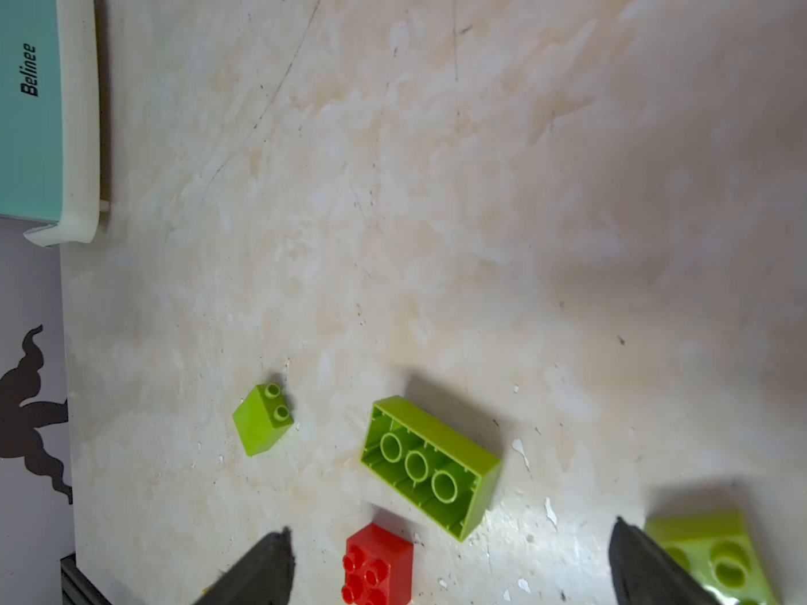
If the robot picked up the lime green brick at (x=262, y=417), it would carry it to the narrow lime-green brick at (x=442, y=471) by moving it to the right in the frame.
toward the lime green brick at (x=262, y=417), the camera-relative depth direction for the narrow lime-green brick at (x=442, y=471): farther
